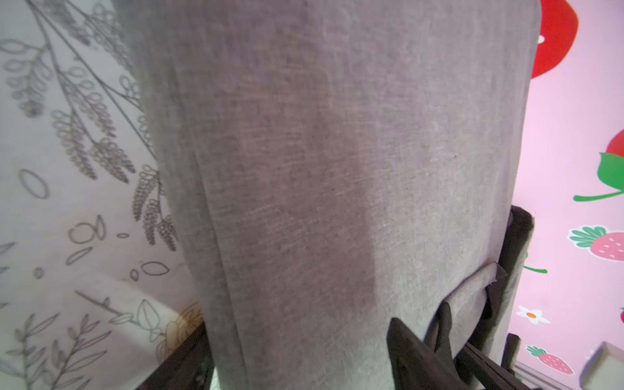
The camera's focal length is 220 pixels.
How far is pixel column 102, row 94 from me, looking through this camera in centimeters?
7 centimeters
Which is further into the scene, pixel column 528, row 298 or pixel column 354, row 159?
pixel column 528, row 298
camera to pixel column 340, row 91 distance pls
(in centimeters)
8 centimeters
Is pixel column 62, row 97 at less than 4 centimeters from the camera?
no
